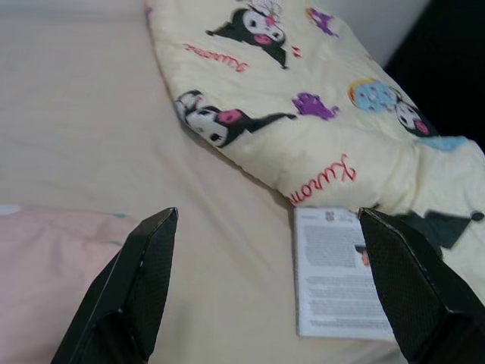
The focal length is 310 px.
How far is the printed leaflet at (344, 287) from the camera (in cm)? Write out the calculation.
True size ~ 20.5 cm
Edge pixels: (343, 208), (346, 338)
Size in the image = sqrt((346 - 343)**2 + (338 - 208)**2) = 130 px
Depth = focal length * true size / size in the image = 310 * 20.5 / 130 = 48.9 cm
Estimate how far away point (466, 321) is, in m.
0.065
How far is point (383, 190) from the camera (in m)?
0.546
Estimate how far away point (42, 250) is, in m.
0.325
